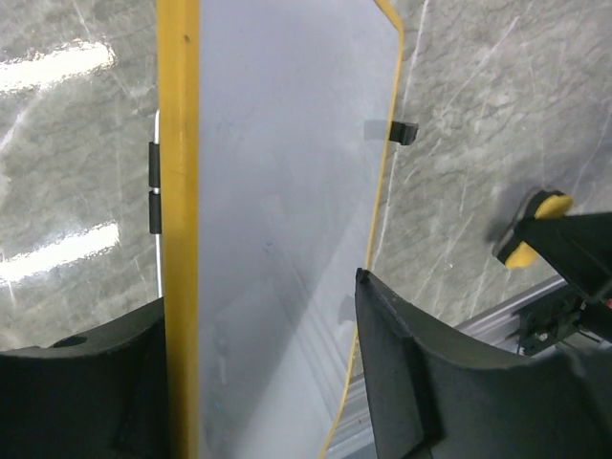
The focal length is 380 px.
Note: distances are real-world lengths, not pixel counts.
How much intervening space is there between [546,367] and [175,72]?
0.083 meters

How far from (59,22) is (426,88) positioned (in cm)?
23.3

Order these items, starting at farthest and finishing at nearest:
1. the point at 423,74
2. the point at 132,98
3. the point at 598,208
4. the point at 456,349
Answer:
1. the point at 598,208
2. the point at 423,74
3. the point at 132,98
4. the point at 456,349

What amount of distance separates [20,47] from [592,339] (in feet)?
1.976

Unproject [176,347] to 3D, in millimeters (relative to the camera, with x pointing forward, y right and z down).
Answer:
(90, -31, 28)

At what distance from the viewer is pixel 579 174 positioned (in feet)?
1.198

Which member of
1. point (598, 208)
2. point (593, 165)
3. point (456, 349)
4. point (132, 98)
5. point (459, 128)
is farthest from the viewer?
point (598, 208)

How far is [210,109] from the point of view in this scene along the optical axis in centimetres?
9.1

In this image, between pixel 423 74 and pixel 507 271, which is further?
pixel 507 271

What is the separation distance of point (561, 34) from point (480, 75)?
0.083m

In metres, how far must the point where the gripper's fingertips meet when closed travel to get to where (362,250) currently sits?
0.129

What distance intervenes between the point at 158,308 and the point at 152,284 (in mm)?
172

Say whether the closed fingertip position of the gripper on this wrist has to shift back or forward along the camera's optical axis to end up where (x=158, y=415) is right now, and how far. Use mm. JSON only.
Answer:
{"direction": "back", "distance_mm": 65}

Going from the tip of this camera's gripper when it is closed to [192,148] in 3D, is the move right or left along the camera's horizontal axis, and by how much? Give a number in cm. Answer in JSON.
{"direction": "left", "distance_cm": 2.0}

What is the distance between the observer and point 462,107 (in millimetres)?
293

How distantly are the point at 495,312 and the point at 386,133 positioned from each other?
250mm

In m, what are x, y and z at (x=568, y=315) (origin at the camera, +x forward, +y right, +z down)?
(0.422, 0.301, 0.095)

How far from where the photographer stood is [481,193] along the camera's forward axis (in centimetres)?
33.0

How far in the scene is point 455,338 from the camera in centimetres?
7.9

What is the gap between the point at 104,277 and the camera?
24.3 cm

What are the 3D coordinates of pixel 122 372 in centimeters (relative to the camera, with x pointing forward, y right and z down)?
(6.7, -3.3, 2.6)

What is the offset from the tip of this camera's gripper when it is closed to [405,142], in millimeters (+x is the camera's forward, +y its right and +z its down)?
(102, 74, -78)

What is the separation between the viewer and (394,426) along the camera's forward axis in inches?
3.23

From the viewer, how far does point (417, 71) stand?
0.269 metres

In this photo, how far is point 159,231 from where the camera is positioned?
0.243 m

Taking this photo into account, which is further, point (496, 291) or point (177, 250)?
point (496, 291)

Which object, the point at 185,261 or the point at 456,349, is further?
the point at 185,261
